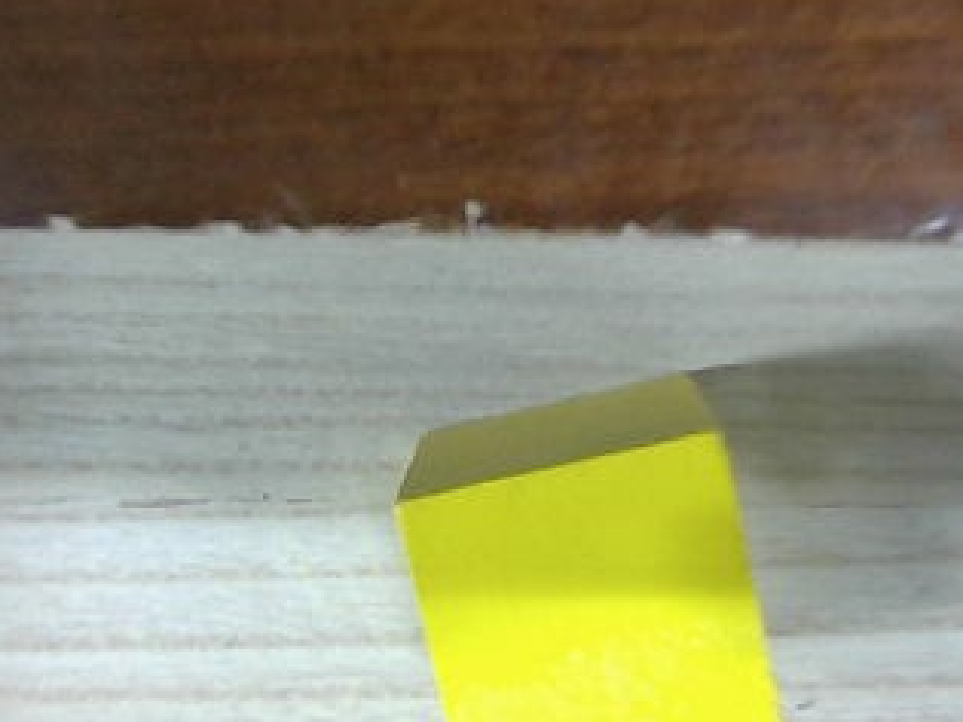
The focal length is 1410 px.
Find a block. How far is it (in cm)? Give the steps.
Position in the image: (573, 539)
Endpoints: (426, 631), (746, 559)
Span in pixels = √((746 - 426)² + (631 - 559)²) = 328 px
Actual span ≈ 5.0 cm
Depth = focal length · actual span / span in pixels = 1410 · 5.0 / 328 = 21.5 cm
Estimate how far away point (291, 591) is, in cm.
25.8
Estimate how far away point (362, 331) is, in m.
0.25
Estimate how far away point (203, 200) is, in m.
0.16
